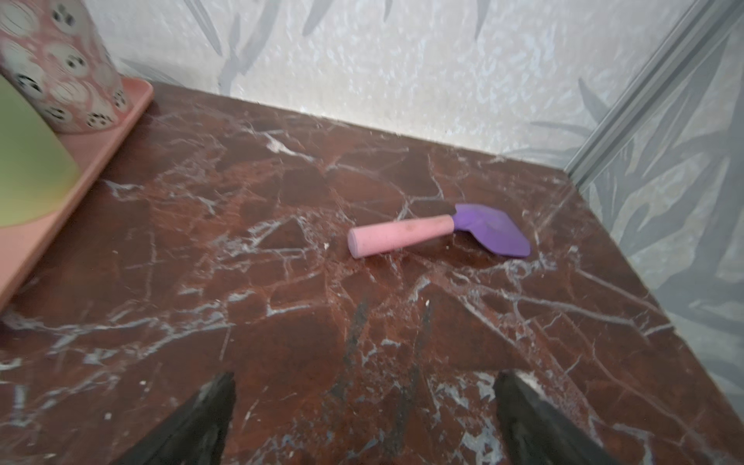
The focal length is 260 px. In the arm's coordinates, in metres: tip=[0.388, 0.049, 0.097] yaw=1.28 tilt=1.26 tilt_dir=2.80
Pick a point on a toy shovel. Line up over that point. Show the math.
Toy shovel: pixel (439, 233)
Where the gripper would land: (337, 436)
Offset right in the image ≈ 0.087 m
Offset up in the image ≈ 0.146 m
Image right, in the arm's axes = (cos(yaw), sin(yaw)) = (cos(1.28), sin(1.28)) = (0.287, 0.958)
Image up, in the arm's axes = (-sin(yaw), cos(yaw)) = (-0.958, 0.287)
Move = offset right · image right + offset up · image up = 0.087 · (0.287, 0.958) + 0.146 · (-0.958, 0.287) = (-0.115, 0.125) m
Target = tip + move = (0.388, 0.049) + (-0.115, 0.125) = (0.273, 0.174) m
Length of the move = √((-0.115)² + 0.125²) = 0.170 m
Lined up before moving (within 0.02 m)? 0.170 ≥ 0.02, so no
